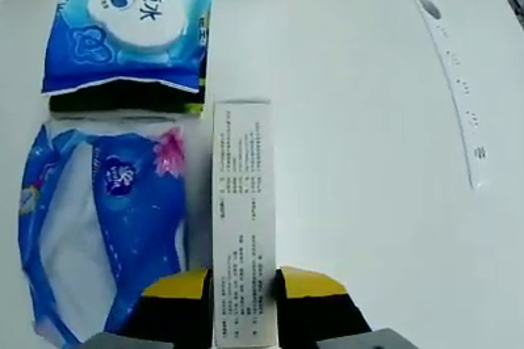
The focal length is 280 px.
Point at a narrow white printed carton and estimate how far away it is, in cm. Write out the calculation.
Position in the image: (244, 219)
Opposite edges: (213, 226), (275, 225)
Apparent size = sqrt((275 - 213)^2 + (226 - 225)^2) = 62 px
True size: about 2.7 cm
Distance from the camera = focal length * true size / apparent size = 280 * 2.7 / 62 = 12.2 cm
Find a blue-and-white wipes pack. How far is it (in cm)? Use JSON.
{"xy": [134, 7], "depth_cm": 15.8}
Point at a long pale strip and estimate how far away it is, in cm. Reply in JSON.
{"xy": [453, 88], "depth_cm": 25.5}
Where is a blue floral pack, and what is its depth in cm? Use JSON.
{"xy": [101, 232], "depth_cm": 10.7}
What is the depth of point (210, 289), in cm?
10.1
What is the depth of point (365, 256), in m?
0.18
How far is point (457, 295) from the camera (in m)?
0.19
